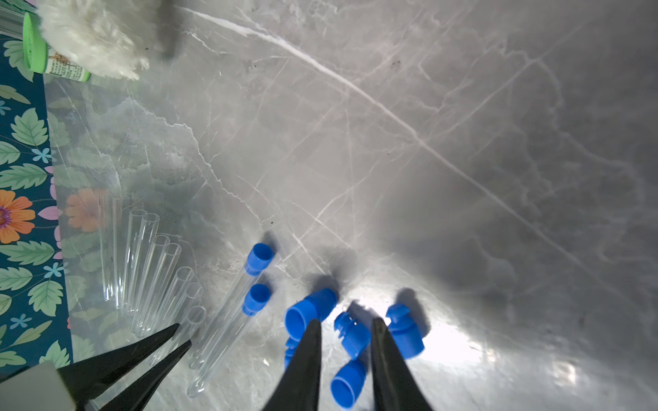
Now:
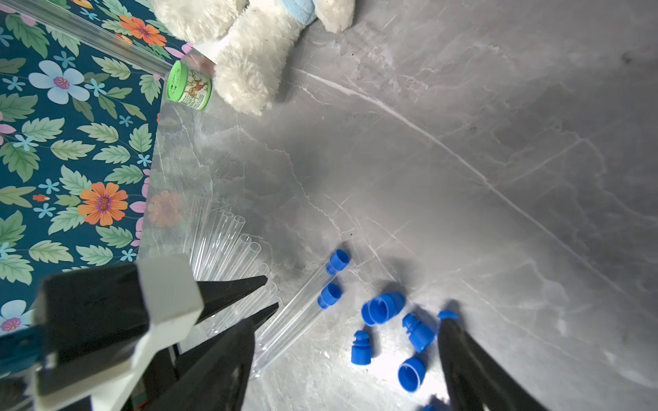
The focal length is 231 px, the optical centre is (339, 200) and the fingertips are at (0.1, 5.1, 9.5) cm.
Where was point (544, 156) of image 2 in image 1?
[485, 92]
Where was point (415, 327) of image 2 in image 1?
[347, 329]
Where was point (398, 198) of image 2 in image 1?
[318, 171]
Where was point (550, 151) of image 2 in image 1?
[493, 83]
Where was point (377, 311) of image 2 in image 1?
[295, 321]
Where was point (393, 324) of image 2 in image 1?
[325, 328]
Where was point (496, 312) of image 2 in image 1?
[437, 301]
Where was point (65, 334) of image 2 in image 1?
out of view
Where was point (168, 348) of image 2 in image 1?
out of view
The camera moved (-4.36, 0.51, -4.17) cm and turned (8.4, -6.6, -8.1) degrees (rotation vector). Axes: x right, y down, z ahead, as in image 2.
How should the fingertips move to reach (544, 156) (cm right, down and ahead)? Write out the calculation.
Same point in image 1: (485, 92)
Lens distortion: small
With the camera's turn undone = (485, 92) rotated by (-8.4, 6.6, 8.1) degrees = (529, 147)
Disparity in x = 529 - 544 = -15 px
Pixels from centre = 529 - 339 = 190 px
Depth = (focal length * move right - pixels from centre * move ahead) / disparity = (231 * (-4.36) - 190 * (-4.17)) / (-15) = (-1007.16 - (-792.3)) / (-15) = -214.86 / (-15) = 14.3 cm
Right of the camera: about 12.7 cm
Down from the camera: about -2.6 cm
Offset = (right, down, depth) - fingertips = (12.7, -2.6, 14.3) - (0.1, 5.1, 9.5) = (12.6, -7.7, 4.8) cm
Would the fingertips close on that exact spot? no
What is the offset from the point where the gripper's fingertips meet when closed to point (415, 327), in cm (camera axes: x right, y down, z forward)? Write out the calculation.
Same point in image 1: (347, 329)
Lens distortion: small
With the camera's turn undone = (347, 329) rotated by (-8.4, 6.6, 8.1) degrees = (353, 381)
Disparity in x = 353 - 415 = -62 px
Pixels from centre = 353 - 339 = 14 px
Depth = (focal length * move right - pixels from centre * move ahead) / disparity = (231 * (-4.36) - 14 * (-4.17)) / (-62) = (-1007.16 - (-58.38)) / (-62) = -948.78 / (-62) = 15.3 cm
Right of the camera: about 5.0 cm
Down from the camera: about 7.8 cm
Offset = (right, down, depth) - fingertips = (5.0, 7.8, 15.3) - (0.1, 5.1, 9.5) = (4.9, 2.7, 5.8) cm
Would the fingertips close on that exact spot? no
